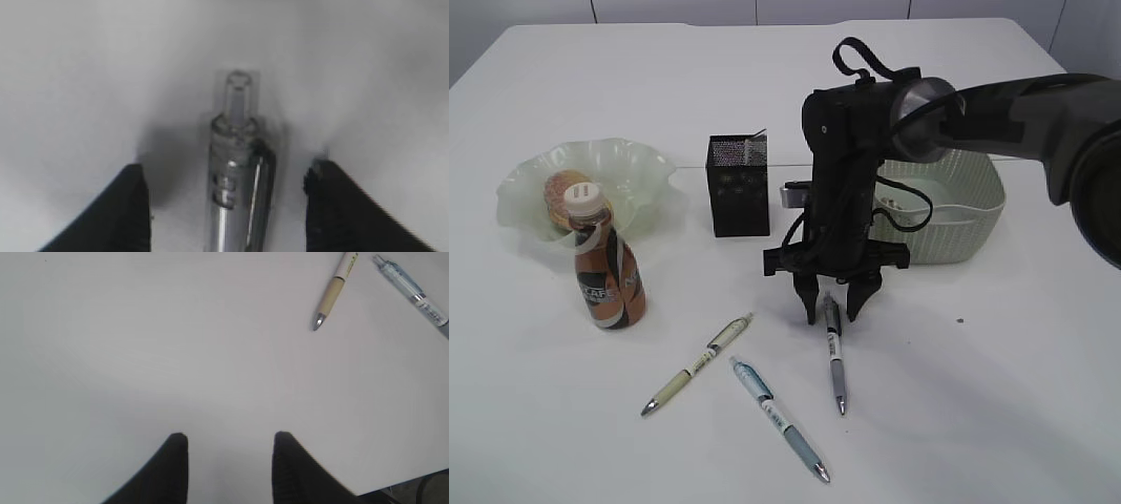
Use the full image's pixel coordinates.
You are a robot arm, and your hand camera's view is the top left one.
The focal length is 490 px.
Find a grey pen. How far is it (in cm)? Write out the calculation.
Location: (233, 198)
Edges: (206, 200), (270, 203)
Size in the image = √((270 − 206)² + (203 − 200)²) = 64 px
Actual size ≈ 1.5 cm
Depth = focal length × actual size / size in the image = 490 × 1.5 / 64 = 11.5 cm
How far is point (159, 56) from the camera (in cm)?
10.9
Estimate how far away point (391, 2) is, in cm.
10.2
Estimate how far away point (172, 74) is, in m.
0.110
